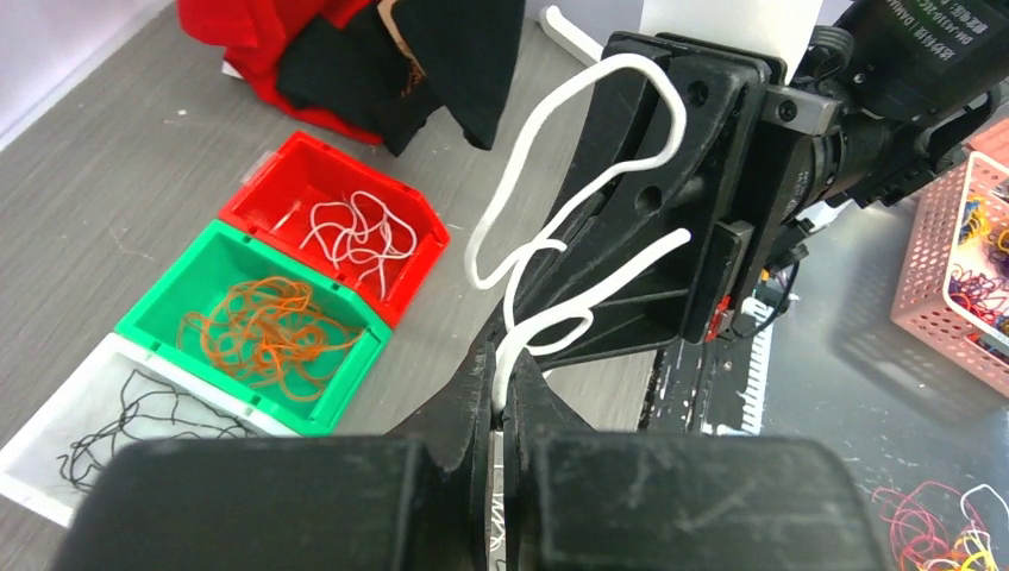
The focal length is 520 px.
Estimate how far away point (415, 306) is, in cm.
54.0
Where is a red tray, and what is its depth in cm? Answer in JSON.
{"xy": [309, 175], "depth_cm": 54.2}
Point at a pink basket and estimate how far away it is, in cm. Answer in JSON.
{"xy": [926, 314], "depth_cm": 62.7}
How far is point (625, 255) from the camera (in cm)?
16.8
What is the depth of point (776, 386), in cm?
59.6
